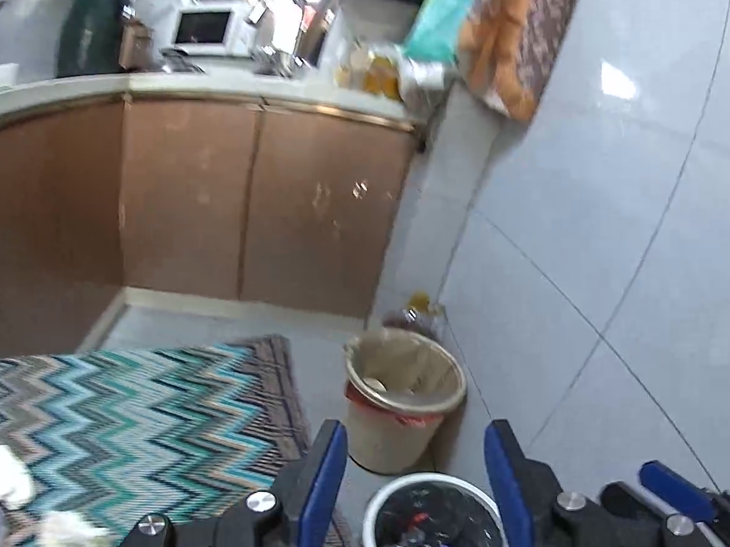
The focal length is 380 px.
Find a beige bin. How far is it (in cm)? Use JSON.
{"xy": [406, 382], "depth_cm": 99.7}
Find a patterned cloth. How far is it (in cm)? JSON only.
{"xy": [119, 436], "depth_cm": 29.0}
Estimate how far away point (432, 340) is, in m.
1.03
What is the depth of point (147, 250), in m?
1.00
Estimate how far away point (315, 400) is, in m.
1.04
